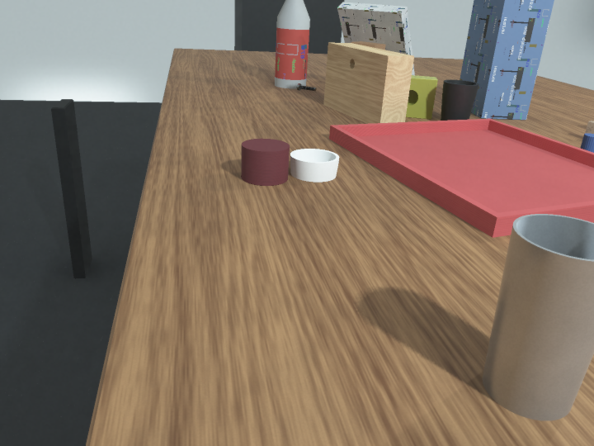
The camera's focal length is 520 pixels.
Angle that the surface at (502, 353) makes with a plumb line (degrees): 2 deg
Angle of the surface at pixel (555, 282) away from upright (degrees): 2 deg
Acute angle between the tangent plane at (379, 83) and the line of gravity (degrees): 0 deg
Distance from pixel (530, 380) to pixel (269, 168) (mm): 288 millimeters
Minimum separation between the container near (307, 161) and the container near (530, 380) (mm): 255 millimeters
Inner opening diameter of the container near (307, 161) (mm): 40 millimeters
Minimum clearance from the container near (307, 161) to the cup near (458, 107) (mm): 275 millimeters
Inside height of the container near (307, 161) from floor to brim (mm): 14 millimeters
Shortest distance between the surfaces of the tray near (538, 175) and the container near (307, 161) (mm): 49 millimeters
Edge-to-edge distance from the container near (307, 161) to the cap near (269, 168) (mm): 4 millimeters
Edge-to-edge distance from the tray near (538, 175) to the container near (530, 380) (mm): 147 millimeters
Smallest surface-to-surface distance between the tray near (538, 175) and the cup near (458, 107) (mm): 17 millimeters
